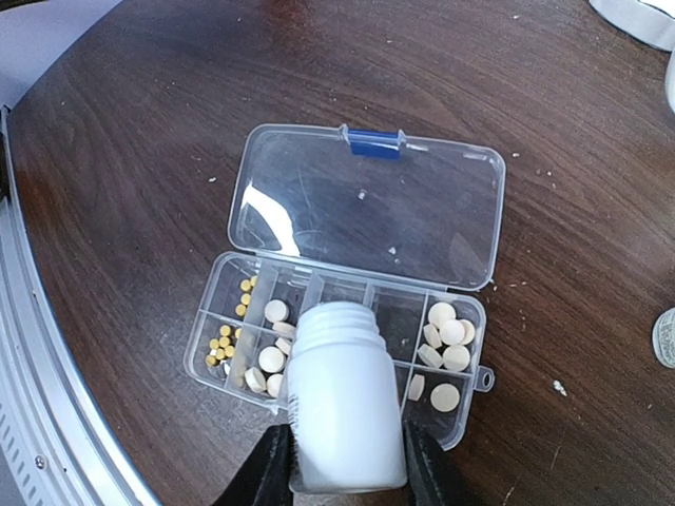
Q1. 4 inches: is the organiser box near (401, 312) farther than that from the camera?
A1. yep

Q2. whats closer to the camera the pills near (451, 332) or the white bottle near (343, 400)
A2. the white bottle

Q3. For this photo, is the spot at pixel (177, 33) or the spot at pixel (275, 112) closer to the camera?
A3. the spot at pixel (275, 112)

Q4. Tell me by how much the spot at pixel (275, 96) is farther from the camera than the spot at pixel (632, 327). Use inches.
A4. 3.8 inches

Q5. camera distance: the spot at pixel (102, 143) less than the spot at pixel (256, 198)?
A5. nope

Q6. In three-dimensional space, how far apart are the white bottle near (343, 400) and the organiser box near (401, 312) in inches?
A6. 2.9 inches

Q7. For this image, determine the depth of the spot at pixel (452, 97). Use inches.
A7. 8.0 inches

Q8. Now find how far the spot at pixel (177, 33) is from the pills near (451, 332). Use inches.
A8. 15.2 inches

